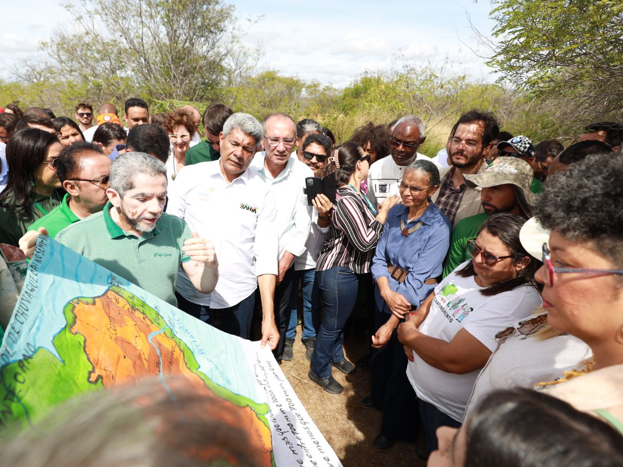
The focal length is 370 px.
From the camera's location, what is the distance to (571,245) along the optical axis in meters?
1.09

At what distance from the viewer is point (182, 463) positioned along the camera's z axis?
0.62 m

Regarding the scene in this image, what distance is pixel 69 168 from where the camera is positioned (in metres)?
2.33

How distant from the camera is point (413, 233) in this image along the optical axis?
9.51 feet

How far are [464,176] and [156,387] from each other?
2749 millimetres

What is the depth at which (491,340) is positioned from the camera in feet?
6.13

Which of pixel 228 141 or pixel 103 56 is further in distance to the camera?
pixel 103 56

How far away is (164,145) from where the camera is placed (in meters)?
3.98

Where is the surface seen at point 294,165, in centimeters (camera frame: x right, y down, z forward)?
(-18, -69, 377)

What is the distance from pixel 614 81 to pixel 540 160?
180cm

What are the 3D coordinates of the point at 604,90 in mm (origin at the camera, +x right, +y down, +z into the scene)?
(4544, -2224, 5959)

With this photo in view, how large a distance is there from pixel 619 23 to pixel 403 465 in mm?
6442

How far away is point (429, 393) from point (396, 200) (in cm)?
182

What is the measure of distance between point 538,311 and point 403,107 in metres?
14.6

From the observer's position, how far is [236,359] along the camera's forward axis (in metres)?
1.71

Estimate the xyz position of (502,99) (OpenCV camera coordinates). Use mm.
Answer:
(7235, -5104, 14391)

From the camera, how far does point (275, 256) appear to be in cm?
285

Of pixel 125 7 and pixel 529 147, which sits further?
pixel 125 7

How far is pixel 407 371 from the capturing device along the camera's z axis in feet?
8.21

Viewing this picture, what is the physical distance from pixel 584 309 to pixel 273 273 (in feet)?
6.54

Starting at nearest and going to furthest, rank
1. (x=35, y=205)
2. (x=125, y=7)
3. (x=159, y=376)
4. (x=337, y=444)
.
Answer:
(x=159, y=376) < (x=35, y=205) < (x=337, y=444) < (x=125, y=7)

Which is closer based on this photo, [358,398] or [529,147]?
[358,398]

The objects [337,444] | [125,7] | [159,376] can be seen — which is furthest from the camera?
[125,7]
